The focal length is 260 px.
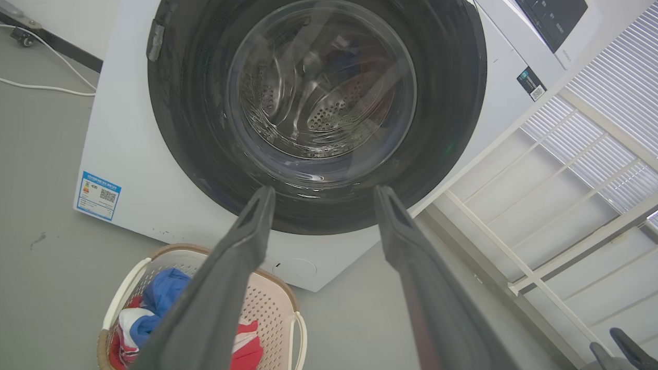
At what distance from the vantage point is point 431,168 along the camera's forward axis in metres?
0.452

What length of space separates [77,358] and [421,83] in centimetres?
69.4

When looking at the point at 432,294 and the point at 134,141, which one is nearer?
the point at 432,294

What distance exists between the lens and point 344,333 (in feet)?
2.434

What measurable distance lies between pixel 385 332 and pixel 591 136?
1537 mm

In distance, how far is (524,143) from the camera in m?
1.572

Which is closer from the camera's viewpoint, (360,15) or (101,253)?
(360,15)

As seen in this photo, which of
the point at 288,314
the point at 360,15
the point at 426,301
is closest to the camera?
the point at 426,301

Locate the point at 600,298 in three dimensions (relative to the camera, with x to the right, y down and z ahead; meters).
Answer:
(1.603, 0.670, 1.427)

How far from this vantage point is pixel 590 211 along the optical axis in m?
1.417

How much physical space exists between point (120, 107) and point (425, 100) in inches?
19.00

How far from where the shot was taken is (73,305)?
1.390 ft

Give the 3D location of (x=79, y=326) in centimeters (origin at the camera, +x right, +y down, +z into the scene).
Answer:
(-42.3, 24.0, 41.0)

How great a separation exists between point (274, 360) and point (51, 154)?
706 millimetres

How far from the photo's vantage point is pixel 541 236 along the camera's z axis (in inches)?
62.68

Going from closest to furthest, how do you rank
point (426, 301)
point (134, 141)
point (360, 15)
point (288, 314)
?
1. point (426, 301)
2. point (360, 15)
3. point (134, 141)
4. point (288, 314)

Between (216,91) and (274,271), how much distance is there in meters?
0.464

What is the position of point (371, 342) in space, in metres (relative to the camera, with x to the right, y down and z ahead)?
(0.130, 0.478, 0.778)

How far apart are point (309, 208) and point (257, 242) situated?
0.414 m

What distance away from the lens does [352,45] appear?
0.386 meters

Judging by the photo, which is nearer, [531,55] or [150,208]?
[531,55]

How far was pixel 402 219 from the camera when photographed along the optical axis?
0.274ft

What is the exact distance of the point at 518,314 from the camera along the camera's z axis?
63.24 inches
